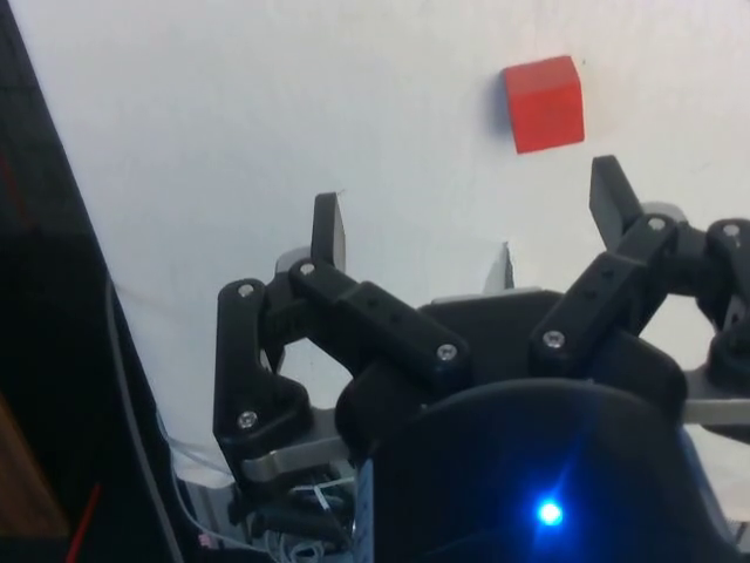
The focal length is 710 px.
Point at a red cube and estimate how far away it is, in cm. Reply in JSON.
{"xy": [545, 102], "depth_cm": 50.8}
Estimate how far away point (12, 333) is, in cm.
148.8
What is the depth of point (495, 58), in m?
0.539
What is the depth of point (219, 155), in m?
0.602
